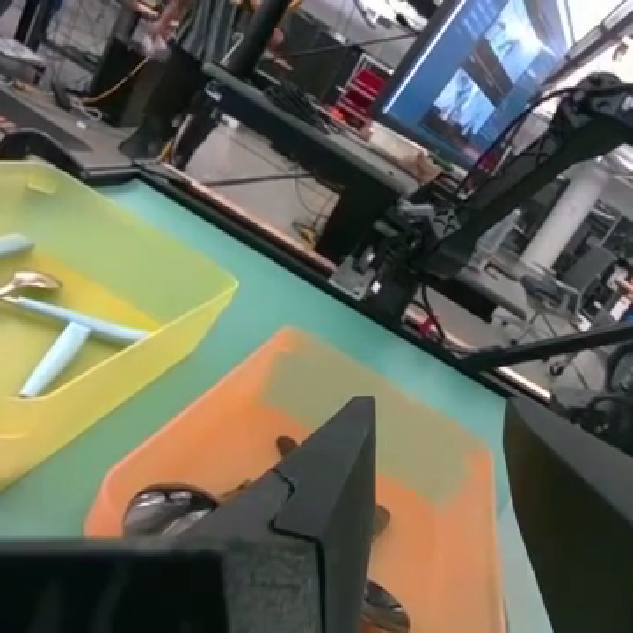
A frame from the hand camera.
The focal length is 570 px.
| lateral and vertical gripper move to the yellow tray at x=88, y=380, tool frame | left by 6.6 inches and down by 2.9 inches |
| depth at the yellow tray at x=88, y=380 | 11.5 inches |
